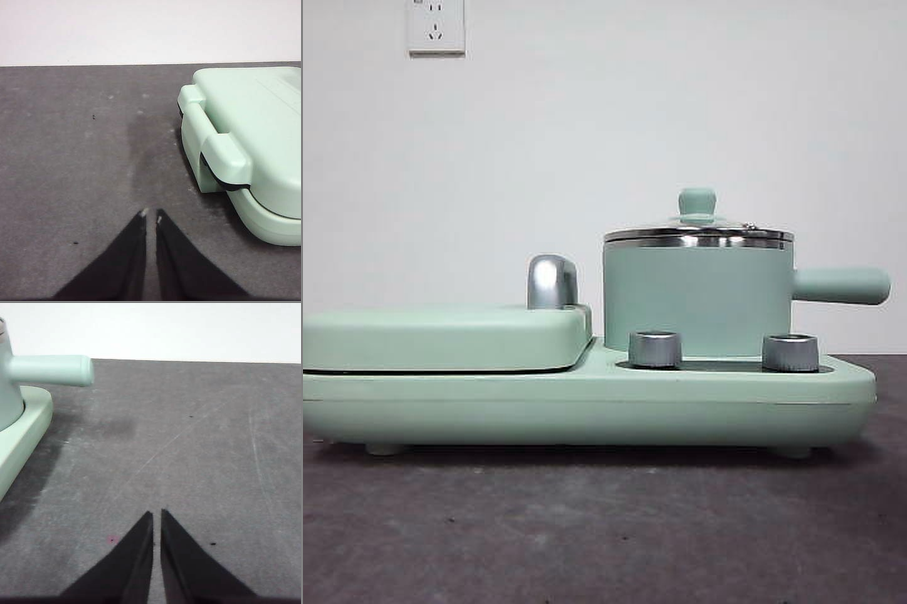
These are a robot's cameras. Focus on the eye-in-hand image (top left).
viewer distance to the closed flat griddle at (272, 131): 9.7 in
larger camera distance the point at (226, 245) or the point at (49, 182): The point at (49, 182)
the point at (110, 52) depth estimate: 26.7 in
